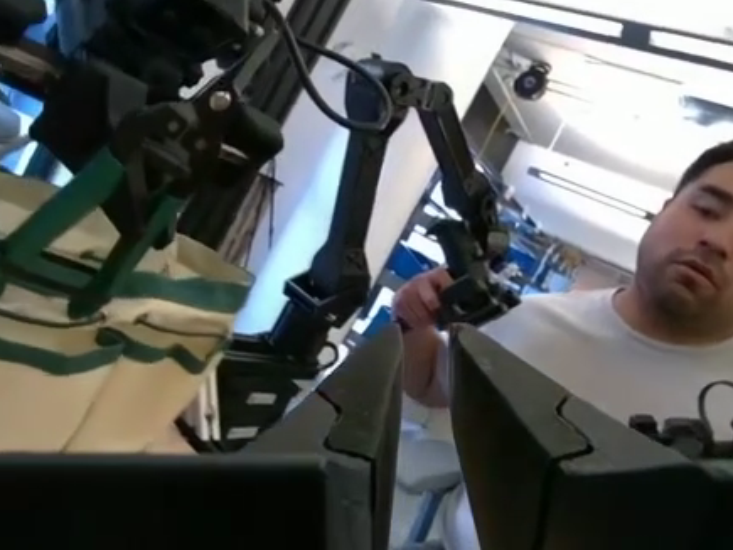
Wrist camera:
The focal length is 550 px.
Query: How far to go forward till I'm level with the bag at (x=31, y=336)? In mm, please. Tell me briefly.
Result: 118 mm more.
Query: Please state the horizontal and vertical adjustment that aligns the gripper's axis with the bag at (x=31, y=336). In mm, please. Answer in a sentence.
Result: Shift 163 mm to the left and 63 mm down.
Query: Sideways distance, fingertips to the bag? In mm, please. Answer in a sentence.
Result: That's 163 mm to the left.
